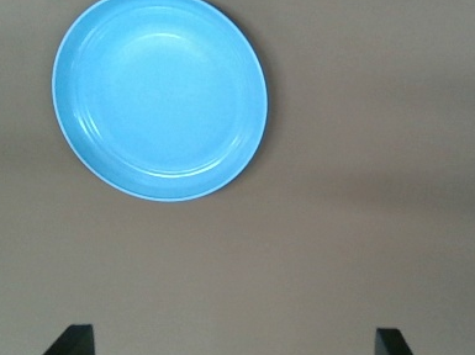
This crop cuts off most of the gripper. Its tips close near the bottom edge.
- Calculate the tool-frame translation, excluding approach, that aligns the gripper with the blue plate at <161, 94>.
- left: 9.1 cm, then up: 9.4 cm
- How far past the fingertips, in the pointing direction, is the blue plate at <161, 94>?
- 30.5 cm
